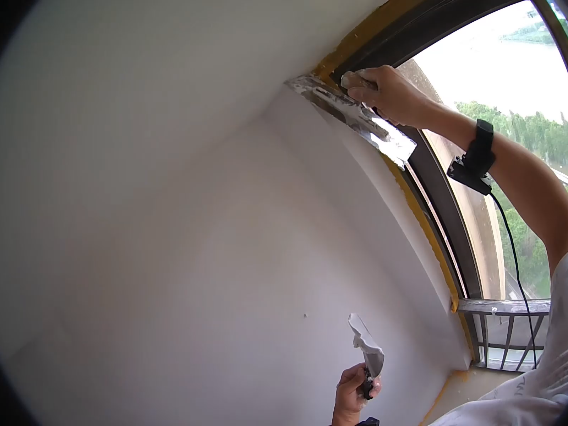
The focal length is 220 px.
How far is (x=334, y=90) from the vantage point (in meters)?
0.361

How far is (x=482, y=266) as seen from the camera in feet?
3.350

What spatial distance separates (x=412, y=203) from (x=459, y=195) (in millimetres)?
811

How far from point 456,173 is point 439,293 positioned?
459mm

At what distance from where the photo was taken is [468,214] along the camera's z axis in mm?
938

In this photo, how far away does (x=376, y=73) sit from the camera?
0.236 meters

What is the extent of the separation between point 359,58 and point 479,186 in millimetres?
280

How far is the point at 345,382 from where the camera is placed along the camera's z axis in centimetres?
31.5

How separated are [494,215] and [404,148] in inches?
61.59

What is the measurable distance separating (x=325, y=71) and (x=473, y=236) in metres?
1.307

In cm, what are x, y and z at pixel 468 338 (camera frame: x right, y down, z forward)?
(82.9, 58.3, 59.5)

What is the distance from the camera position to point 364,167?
0.402 meters

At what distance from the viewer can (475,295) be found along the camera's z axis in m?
0.489

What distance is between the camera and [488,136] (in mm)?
144

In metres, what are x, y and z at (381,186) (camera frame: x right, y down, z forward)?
(0.197, -0.054, 0.411)

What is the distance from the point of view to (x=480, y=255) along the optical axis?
3.272 ft

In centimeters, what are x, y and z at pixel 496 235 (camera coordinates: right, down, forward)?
(157.8, 17.1, 103.0)
